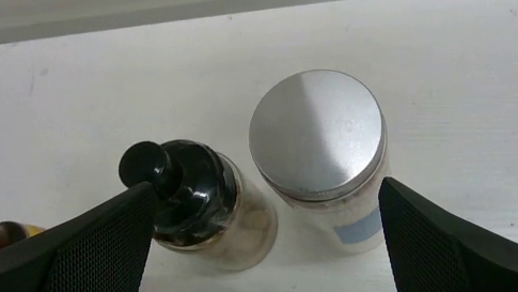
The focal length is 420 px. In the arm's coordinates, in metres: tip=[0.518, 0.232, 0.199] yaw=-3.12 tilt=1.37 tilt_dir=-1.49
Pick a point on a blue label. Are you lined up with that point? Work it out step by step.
Blue label: at (350, 233)
Going straight down, the gripper lands at: (339, 272)
Gap right in the image: about 0.017 m
Gap up in the image: about 0.008 m
Image right, in the arm's axes = (cos(yaw), sin(yaw)) = (cos(-3.12), sin(-3.12)) = (-1.000, -0.022)
Image up, in the arm's axes = (-sin(yaw), cos(yaw)) = (0.022, -1.000)
Move = gap right * image right + gap up * image up = 0.017 * (-1.000, -0.022) + 0.008 * (0.022, -1.000) = (-0.017, -0.008) m
Target = tip + move = (0.518, 0.232) + (-0.017, -0.008) = (0.501, 0.224) m
Length of the move = sqrt((-0.017)^2 + (-0.008)^2) = 0.019 m
Lined up (within 0.02 m)? 0.019 < 0.02, so yes
